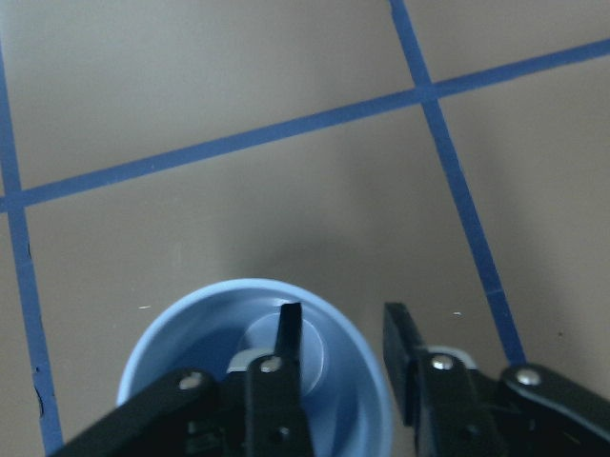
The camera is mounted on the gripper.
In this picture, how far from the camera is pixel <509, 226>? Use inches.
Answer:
9 in from the camera.
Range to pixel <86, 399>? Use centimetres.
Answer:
That's 23 cm.
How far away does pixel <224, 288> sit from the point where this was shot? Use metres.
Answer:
That's 0.16 m.
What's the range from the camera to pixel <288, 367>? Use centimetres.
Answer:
Roughly 11 cm.
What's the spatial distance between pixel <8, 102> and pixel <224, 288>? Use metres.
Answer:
0.20 m or so.
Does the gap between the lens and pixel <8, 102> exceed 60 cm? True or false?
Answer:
False.
